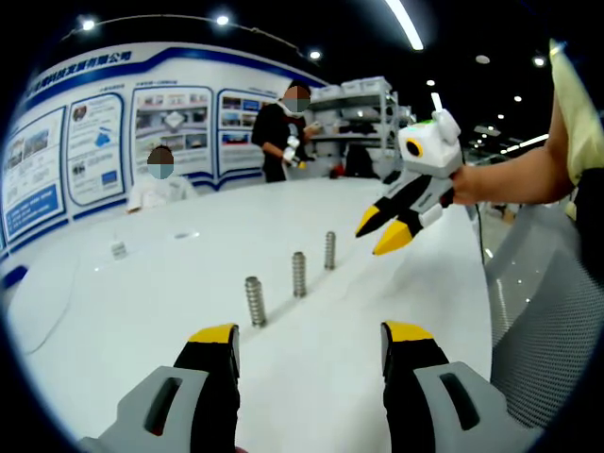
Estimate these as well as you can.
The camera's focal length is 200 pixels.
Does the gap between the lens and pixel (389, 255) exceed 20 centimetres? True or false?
True

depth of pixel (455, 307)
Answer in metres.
0.194 metres

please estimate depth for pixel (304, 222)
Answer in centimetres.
52.2 centimetres

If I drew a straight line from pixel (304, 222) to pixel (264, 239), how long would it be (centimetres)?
14.1 centimetres

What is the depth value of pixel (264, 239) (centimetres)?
41.6 centimetres

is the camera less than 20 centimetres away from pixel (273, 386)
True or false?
True

